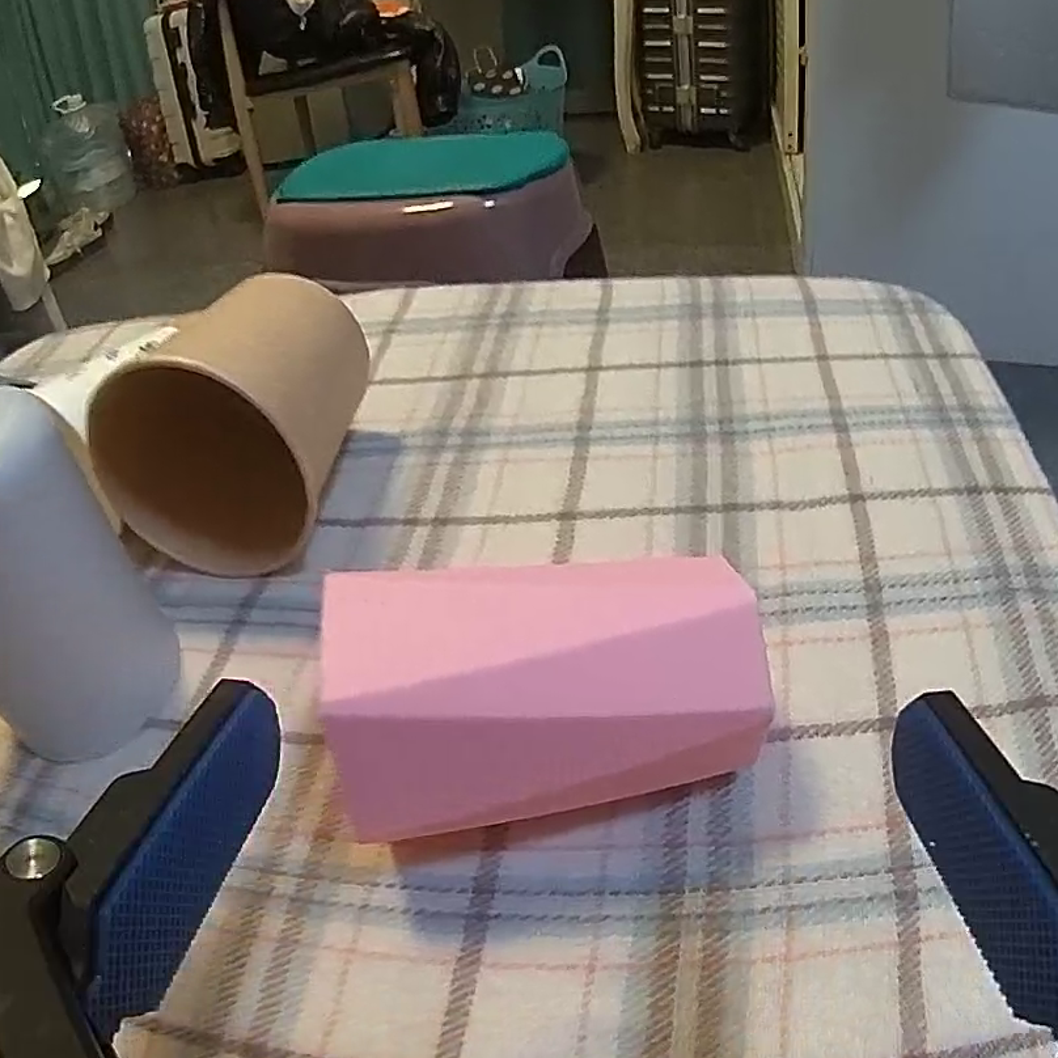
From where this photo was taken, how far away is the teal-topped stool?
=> about 69.6 centimetres
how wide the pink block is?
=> about 5.6 centimetres
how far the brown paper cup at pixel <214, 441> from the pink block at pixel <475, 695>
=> about 20.6 centimetres
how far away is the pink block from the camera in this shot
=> about 15.6 centimetres
